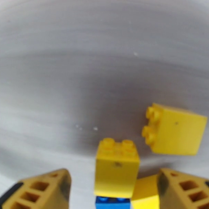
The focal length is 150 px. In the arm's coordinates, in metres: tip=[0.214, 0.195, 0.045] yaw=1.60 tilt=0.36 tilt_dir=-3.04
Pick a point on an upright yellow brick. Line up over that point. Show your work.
Upright yellow brick: at (116, 168)
Going straight down, the gripper lands at: (119, 173)
Error right in the image ≈ -0.002 m
Error up in the image ≈ 0.004 m
Image right, in the arm's axes = (cos(yaw), sin(yaw)) = (cos(1.60), sin(1.60)) = (-0.029, 1.000)
Image up, in the arm's axes = (-sin(yaw), cos(yaw)) = (-1.000, -0.029)
Move = error right · image right + error up · image up = -0.002 · (-0.029, 1.000) + 0.004 · (-1.000, -0.029) = (-0.004, -0.002) m
New position = tip + move = (0.214, 0.195) + (-0.004, -0.002) = (0.210, 0.193) m
Length of the move = √((-0.004)² + (-0.002)²) = 0.004 m
Lined up to begin with (within 0.02 m)? 0.004 < 0.02, so yes
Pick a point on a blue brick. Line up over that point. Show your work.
Blue brick: at (113, 203)
Going straight down, the gripper lands at: (119, 173)
Error right in the image ≈ -0.005 m
Error up in the image ≈ -0.037 m
Image right, in the arm's axes = (cos(yaw), sin(yaw)) = (cos(1.60), sin(1.60)) = (-0.029, 1.000)
Image up, in the arm's axes = (-sin(yaw), cos(yaw)) = (-1.000, -0.029)
Move = error right · image right + error up · image up = -0.005 · (-0.029, 1.000) + (-0.037) · (-1.000, -0.029) = (0.037, -0.004) m
New position = tip + move = (0.214, 0.195) + (0.037, -0.004) = (0.251, 0.191) m
Length of the move = √(0.037² + (-0.004)²) = 0.037 m
Lined up to begin with (within 0.02 m)? 0.037 ≥ 0.02, so no
